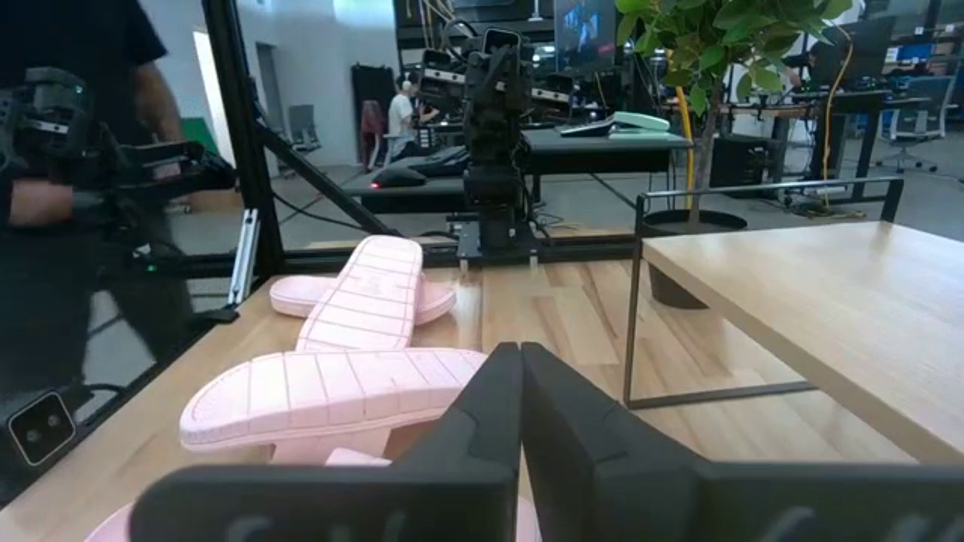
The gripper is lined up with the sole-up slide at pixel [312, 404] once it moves 12.2cm to the left and 13.8cm down.
